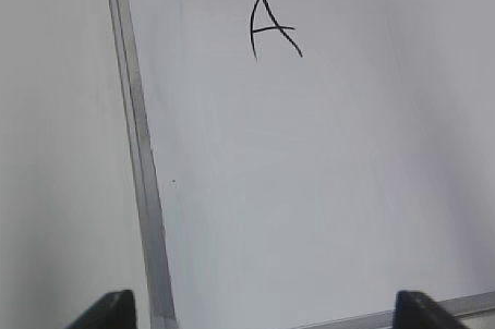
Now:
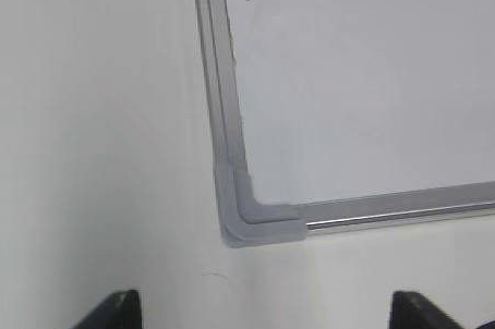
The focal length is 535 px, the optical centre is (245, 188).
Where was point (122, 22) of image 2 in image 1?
[76, 200]
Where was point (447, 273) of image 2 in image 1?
out of view
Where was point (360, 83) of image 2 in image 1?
[257, 244]
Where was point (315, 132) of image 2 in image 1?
[225, 284]
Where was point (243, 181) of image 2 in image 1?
[172, 327]
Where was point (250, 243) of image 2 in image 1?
out of view
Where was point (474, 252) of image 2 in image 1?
out of view
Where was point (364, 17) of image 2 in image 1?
[259, 192]
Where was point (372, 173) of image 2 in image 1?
[266, 315]
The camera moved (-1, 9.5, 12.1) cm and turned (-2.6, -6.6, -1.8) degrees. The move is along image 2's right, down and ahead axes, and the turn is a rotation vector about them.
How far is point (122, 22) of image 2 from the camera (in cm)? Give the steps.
In image 1: (76, 200)
Lens distortion: small
Corrected for the turn = (76, 200) rotated by (2.6, 6.6, 1.8) degrees = (142, 171)
Shift in y = 171 - 22 = 149 px
Pixels from centre = 171 - 188 = -17 px
Depth = (focal length * move down - pixels from centre * move ahead) / shift = (535 * 9.5 - (-17) * 12.1) / 149 = (5082.5 - (-205.7)) / 149 = 5288.2 / 149 = 35.5 cm
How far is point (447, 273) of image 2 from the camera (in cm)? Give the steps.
In image 1: out of view, so can't triangulate
Depth by eye ~ 30.8 cm
